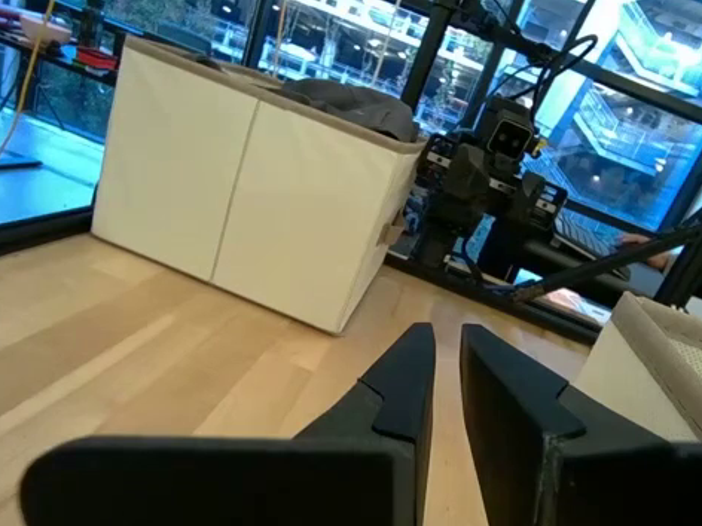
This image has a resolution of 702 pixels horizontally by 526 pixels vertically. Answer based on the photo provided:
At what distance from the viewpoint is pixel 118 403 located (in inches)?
13.01

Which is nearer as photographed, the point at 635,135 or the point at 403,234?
the point at 403,234

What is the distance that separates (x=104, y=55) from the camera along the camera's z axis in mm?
2251

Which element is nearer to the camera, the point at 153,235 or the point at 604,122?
the point at 153,235

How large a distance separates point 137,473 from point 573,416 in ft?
0.173

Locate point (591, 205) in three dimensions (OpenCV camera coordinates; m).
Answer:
(1.779, -0.425, 3.424)

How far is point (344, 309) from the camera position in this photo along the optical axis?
492mm

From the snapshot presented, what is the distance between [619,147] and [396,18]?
1.836 meters

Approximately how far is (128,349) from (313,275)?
0.177m

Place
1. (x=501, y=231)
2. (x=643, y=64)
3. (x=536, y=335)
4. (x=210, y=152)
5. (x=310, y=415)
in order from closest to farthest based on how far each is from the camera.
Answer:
(x=310, y=415), (x=210, y=152), (x=536, y=335), (x=501, y=231), (x=643, y=64)

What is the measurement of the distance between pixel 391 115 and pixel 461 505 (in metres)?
0.386

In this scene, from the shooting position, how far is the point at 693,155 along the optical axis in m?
3.223

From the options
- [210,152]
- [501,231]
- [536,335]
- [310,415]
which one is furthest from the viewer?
[501,231]

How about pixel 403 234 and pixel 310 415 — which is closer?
pixel 310 415

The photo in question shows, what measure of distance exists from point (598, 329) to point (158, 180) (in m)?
0.723

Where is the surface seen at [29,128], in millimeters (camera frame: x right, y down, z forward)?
(-2419, -1016, 3813)

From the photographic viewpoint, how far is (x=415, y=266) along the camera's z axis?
0.776m

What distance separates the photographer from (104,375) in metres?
0.350

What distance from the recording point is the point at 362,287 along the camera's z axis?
21.47 inches

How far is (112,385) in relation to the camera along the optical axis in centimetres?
34.3

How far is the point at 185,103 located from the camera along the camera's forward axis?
1.523 feet

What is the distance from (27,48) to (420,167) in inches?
92.49

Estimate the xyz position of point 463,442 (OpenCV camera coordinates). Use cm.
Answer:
(9.8, 15.6, 41.1)
